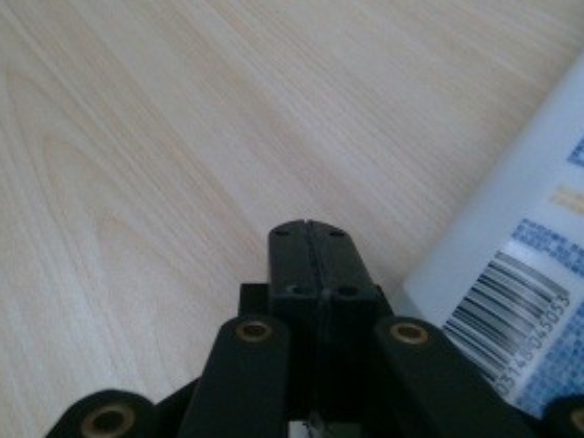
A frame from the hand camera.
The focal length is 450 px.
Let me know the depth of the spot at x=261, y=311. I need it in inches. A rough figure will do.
About 3 in.
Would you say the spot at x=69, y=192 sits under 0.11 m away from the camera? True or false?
False.
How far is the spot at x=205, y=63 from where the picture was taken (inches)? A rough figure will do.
About 6 in.
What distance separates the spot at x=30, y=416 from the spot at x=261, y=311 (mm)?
About 88 mm.
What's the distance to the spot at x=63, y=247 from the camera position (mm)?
About 142 mm.
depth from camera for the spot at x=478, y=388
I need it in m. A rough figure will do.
About 0.06 m.
